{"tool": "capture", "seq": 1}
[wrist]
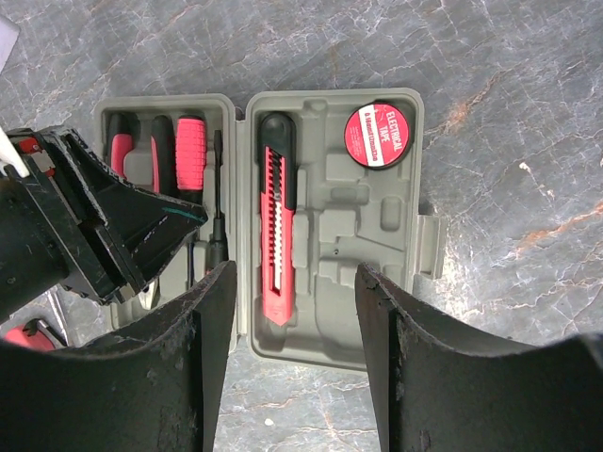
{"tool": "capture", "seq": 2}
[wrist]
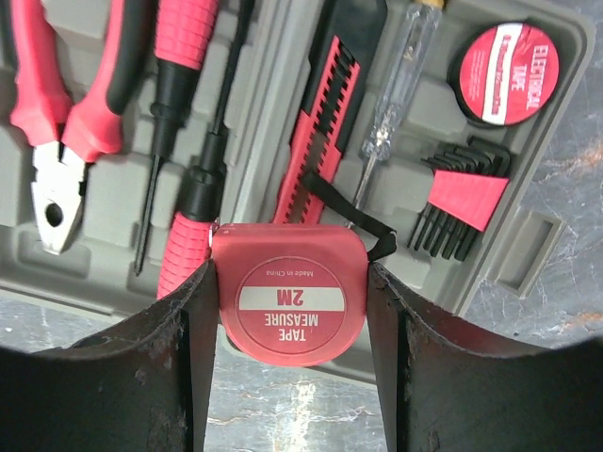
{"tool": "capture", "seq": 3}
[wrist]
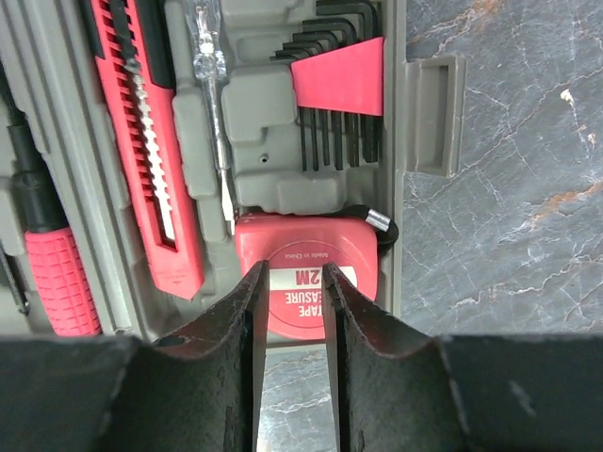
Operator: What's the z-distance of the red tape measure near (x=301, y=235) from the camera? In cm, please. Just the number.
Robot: 15.2
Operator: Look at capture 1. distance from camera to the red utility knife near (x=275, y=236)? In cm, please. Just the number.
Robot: 27.7
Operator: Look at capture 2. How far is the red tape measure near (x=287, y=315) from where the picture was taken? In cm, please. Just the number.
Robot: 14.0
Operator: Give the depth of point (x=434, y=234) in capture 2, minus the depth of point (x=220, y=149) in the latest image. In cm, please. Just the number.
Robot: 4.0
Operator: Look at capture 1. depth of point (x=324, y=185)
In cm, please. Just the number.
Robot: 26.7
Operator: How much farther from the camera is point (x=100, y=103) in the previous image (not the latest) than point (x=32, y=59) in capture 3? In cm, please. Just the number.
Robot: 3.1
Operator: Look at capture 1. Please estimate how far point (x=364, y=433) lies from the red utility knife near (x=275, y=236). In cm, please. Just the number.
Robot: 18.1
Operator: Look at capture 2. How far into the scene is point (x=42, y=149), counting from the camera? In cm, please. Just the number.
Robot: 16.7
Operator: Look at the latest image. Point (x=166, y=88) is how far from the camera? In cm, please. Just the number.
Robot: 13.8
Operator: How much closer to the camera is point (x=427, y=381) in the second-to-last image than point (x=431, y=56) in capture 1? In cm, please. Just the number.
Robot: 17.6
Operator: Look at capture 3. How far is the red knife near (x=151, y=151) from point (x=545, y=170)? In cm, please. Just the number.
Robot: 18.0
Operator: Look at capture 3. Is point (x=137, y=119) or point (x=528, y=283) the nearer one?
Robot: point (x=137, y=119)
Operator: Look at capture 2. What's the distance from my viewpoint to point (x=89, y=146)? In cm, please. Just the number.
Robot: 16.4
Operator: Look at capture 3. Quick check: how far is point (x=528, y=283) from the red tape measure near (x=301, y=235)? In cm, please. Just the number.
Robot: 13.2
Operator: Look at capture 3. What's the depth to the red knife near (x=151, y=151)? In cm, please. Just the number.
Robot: 14.7
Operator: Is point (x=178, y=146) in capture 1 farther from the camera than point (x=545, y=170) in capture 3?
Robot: yep
